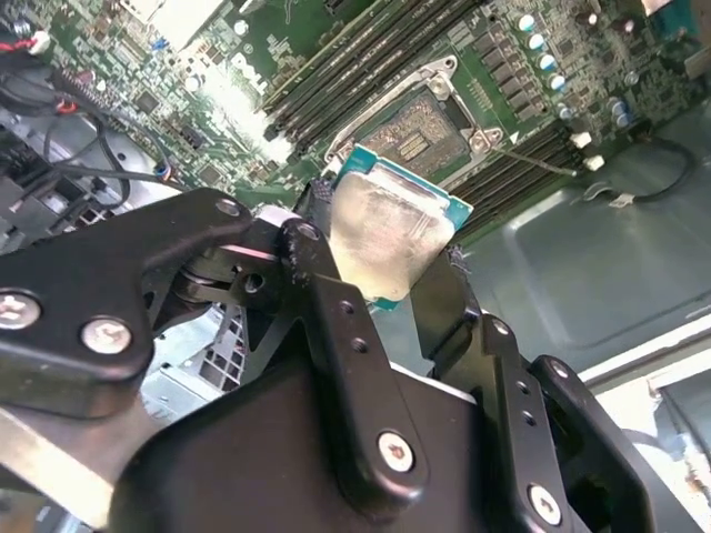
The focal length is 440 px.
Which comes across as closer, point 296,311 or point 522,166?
point 296,311

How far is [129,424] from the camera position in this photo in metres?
0.060

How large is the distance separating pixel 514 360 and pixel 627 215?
204mm

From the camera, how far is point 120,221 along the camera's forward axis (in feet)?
0.267

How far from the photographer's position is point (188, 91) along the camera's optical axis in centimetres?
27.5

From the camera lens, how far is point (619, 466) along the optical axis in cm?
8.8

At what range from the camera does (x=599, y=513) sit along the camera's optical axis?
0.087 metres

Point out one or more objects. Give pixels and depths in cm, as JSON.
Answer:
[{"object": "chip", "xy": [389, 238], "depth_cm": 14.6}]

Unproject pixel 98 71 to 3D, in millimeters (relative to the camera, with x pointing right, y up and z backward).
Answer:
(-157, 119, -268)

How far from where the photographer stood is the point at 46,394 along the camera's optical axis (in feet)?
0.179

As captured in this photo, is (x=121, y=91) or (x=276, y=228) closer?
(x=276, y=228)

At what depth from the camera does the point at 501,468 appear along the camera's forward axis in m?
0.072

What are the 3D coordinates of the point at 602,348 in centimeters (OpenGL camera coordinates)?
(11.9, -4.0, -20.9)

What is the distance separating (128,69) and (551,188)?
0.287 meters

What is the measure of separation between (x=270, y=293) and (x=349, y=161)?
51mm

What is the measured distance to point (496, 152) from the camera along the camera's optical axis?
0.294 metres

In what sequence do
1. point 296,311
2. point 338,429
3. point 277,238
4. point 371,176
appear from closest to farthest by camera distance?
point 338,429, point 296,311, point 277,238, point 371,176

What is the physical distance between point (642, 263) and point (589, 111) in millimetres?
108
